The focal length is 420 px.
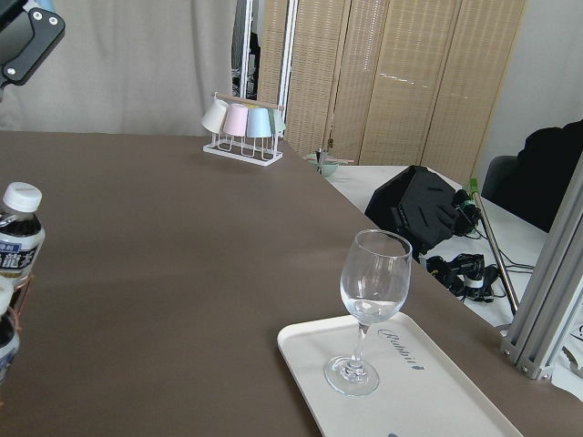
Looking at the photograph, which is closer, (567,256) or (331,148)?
(567,256)

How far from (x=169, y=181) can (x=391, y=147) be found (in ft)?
5.483

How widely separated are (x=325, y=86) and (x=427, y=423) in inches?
67.76

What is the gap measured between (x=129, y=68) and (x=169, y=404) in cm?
174.3

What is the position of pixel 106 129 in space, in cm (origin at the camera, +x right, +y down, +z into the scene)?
(-85.2, -40.0, 192.5)

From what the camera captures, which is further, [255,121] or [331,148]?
[331,148]

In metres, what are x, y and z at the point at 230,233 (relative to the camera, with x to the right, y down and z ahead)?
(-0.127, 0.034, 0.867)

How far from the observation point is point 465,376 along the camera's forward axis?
0.558 metres

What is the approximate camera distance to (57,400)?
463 mm

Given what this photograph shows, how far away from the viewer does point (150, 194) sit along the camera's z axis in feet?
3.263

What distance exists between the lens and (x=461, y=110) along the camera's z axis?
2.449m

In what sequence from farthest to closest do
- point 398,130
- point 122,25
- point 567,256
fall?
point 398,130 → point 122,25 → point 567,256

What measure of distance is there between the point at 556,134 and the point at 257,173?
0.990 meters

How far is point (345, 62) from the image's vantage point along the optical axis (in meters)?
1.981

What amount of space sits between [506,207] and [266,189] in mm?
983

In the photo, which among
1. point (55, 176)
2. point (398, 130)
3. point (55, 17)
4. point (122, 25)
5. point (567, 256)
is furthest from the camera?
point (398, 130)

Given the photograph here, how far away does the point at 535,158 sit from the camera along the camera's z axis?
4.782ft

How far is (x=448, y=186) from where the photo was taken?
112.2 cm

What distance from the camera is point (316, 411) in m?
0.489

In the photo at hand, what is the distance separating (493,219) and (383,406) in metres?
1.058

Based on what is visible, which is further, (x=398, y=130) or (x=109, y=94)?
(x=398, y=130)

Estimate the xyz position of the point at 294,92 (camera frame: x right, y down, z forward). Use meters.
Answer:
(0.010, -0.596, 2.010)

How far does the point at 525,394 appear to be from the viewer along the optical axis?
550 mm
